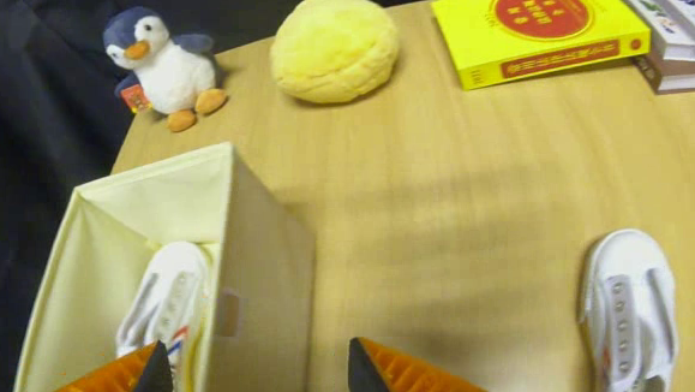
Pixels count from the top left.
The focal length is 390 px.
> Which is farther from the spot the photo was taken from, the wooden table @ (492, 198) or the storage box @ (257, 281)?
The wooden table
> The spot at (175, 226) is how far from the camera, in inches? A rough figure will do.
14 inches
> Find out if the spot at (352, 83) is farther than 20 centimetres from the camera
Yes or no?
Yes
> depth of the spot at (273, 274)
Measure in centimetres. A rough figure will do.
29 centimetres
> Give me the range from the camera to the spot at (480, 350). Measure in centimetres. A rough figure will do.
30 centimetres
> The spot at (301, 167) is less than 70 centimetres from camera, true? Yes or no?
Yes
